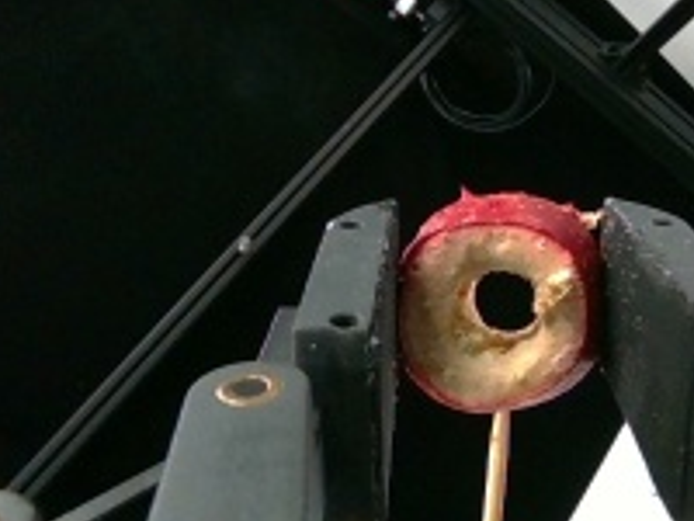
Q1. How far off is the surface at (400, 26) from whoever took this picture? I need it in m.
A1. I'd estimate 1.523 m.

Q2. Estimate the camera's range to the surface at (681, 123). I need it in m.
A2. Somewhere near 1.447 m.

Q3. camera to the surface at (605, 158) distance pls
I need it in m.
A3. 1.543 m, roughly.

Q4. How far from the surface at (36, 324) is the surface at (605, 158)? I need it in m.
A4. Straight line: 1.117 m.

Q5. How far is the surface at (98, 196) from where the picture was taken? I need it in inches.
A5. I'd say 51.7 in.

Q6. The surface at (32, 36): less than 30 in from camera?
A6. no

